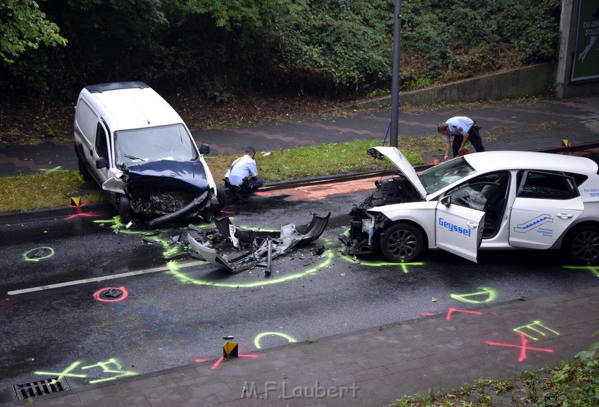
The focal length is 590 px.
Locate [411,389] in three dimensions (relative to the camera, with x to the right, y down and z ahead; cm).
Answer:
(111, 184, 587)

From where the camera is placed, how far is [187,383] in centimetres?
610

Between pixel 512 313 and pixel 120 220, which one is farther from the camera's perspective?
pixel 120 220

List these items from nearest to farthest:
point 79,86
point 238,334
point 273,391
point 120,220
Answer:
point 273,391
point 238,334
point 120,220
point 79,86

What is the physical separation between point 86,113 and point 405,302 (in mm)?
8668

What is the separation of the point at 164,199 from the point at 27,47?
9.88m

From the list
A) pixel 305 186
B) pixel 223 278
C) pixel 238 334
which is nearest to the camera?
pixel 238 334

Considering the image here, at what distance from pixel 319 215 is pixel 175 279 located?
369 cm

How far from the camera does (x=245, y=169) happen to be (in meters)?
12.6

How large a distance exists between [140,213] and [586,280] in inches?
295

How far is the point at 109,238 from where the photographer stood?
1048cm

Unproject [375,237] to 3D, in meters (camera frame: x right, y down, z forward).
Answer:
(1.18, 0.53, 9.23)

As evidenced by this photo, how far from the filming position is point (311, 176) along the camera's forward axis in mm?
14078

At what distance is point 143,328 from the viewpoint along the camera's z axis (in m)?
7.42

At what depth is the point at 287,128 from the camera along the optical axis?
61.7ft

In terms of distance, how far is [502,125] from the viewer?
18.9 meters

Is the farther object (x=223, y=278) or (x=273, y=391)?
(x=223, y=278)

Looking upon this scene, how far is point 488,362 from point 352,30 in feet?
64.2

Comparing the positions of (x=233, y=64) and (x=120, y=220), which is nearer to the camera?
(x=120, y=220)

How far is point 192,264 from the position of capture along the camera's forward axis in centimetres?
938

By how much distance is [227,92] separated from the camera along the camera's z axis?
21609 mm

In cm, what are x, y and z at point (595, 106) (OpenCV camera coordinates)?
(1084, -357, 2177)

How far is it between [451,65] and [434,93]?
214 cm
